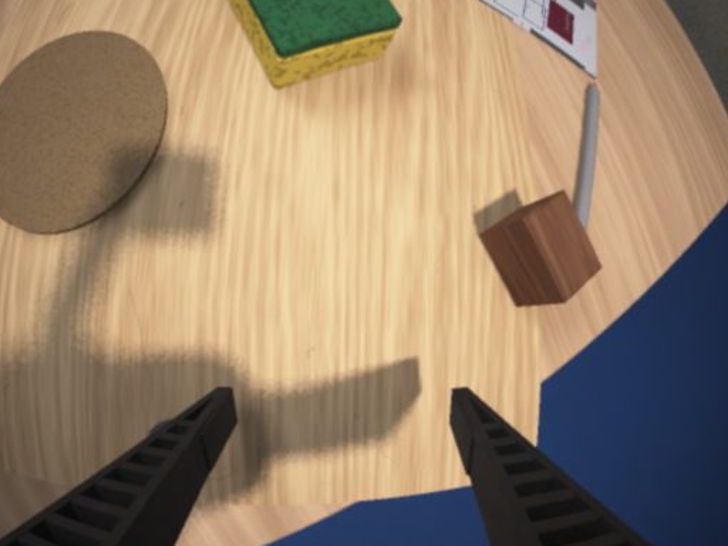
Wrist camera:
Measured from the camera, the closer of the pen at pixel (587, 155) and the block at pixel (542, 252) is the block.
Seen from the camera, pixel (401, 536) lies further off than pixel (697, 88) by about 61.4 centimeters.
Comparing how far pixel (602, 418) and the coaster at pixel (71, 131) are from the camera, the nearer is the coaster at pixel (71, 131).
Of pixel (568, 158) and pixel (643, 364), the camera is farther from pixel (643, 364).
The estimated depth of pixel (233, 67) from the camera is 15.5 centimeters.
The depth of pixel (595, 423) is 109.1 centimeters.
